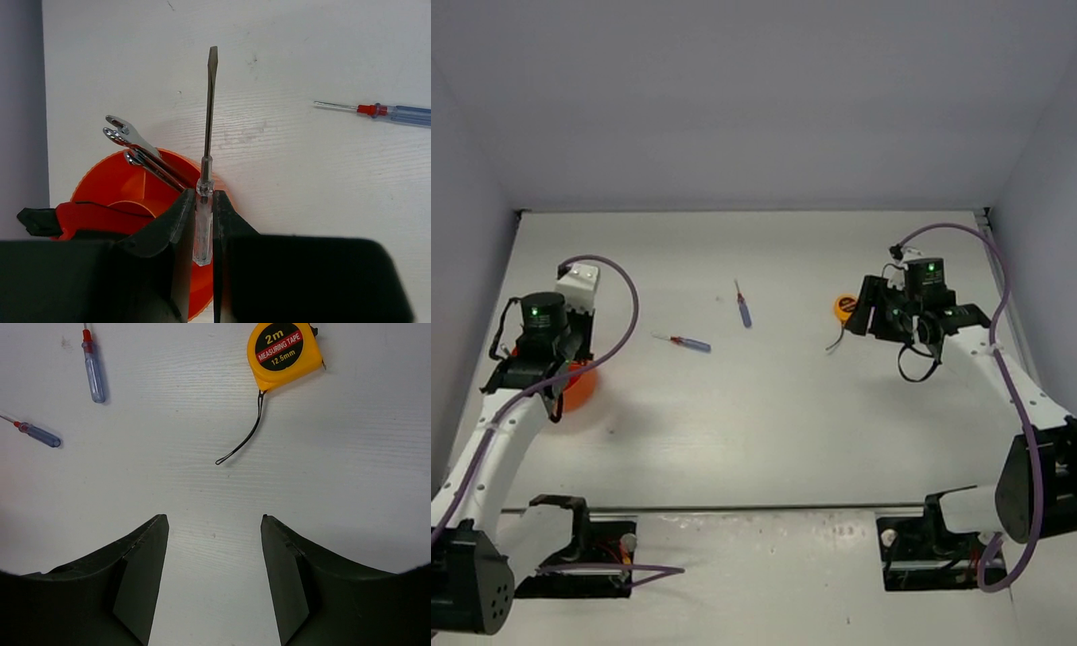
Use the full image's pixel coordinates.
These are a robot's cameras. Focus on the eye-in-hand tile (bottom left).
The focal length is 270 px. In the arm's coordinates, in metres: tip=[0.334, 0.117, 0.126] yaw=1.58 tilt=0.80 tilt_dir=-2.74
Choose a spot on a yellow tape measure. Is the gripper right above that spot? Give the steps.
Yellow tape measure: pixel (280, 350)
Where the gripper would land: (261, 489)
Error right in the image ≈ 0.020 m
Error up in the image ≈ 0.121 m
Image right, in the arm's axes = (cos(yaw), sin(yaw)) = (cos(1.58), sin(1.58)) = (-0.009, 1.000)
Image up, in the arm's axes = (-sin(yaw), cos(yaw)) = (-1.000, -0.009)
Move = error right × image right + error up × image up = 0.020 × (-0.009, 1.000) + 0.121 × (-1.000, -0.009) = (-0.121, 0.019) m
Target = tip + move = (0.334, 0.117) + (-0.121, 0.019) = (0.213, 0.136) m
Length of the move = √((-0.121)² + 0.019²) = 0.122 m
Lined up (within 0.02 m)? 0.122 ≥ 0.02, so no
